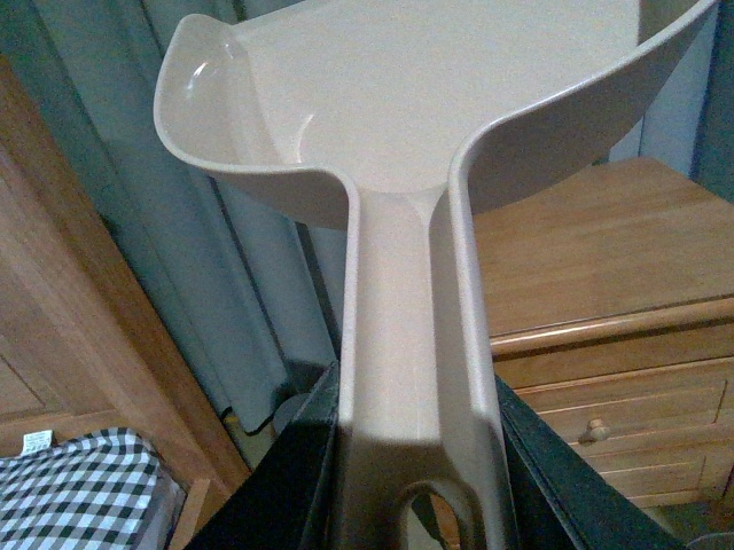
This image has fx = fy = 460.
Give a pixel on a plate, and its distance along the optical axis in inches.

not found

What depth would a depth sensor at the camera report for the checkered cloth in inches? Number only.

18

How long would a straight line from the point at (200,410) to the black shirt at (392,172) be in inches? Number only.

no black shirt visible

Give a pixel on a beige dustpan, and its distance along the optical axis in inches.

(426,92), 8in

